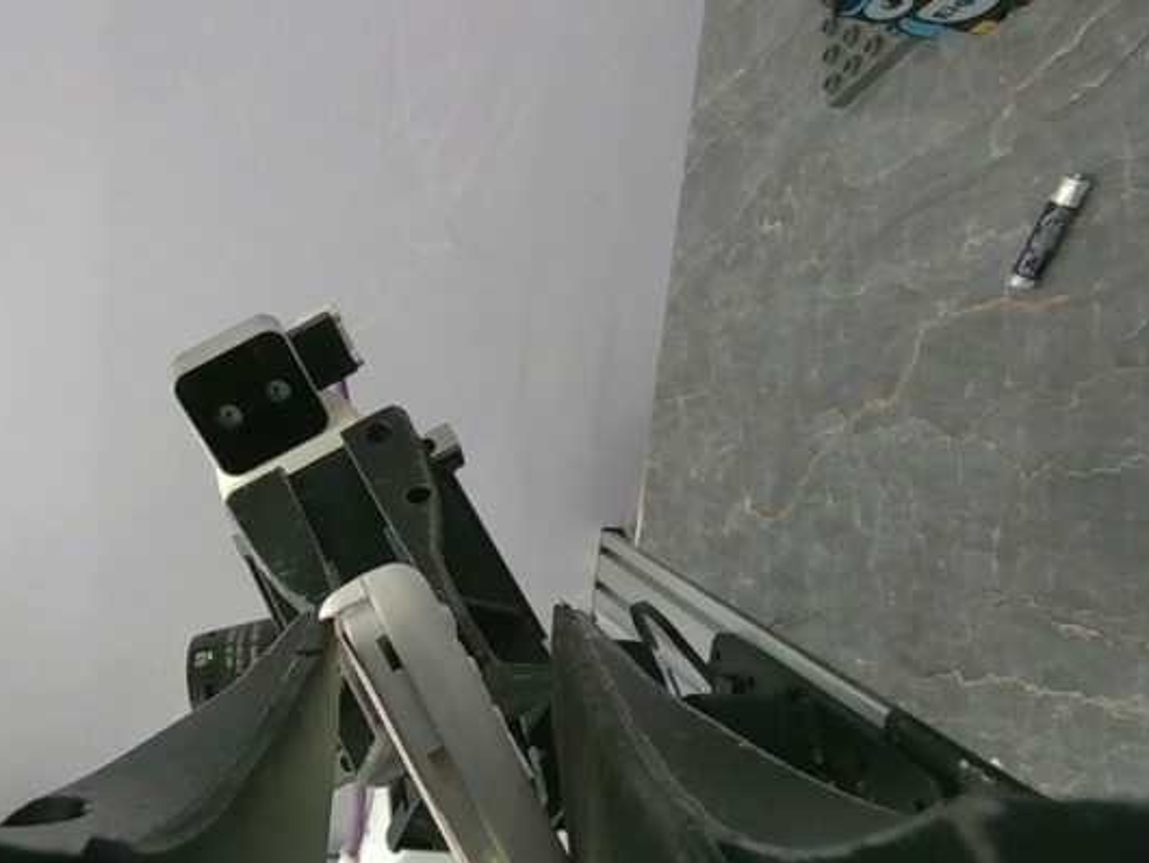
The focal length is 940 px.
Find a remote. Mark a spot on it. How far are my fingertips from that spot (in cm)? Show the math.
Where the fingertips would meet: pixel (448, 631), depth ≈ 14.9 cm
Remote: pixel (443, 738), depth ≈ 12.3 cm
Ahead = object depth - fingertip depth = 12.3 - 14.9 = -2.6 cm
Right of the fingertips ≈ 0.0 cm
Down from the fingertips ≈ 1.1 cm
Total distance = sqrt(ahead^2 + right^2 + down^2) = sqrt((-2.6)^2 + 0.0^2 + 1.1^2) = 2.8 cm
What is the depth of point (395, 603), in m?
0.124
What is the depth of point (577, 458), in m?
0.755
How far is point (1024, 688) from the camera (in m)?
0.358
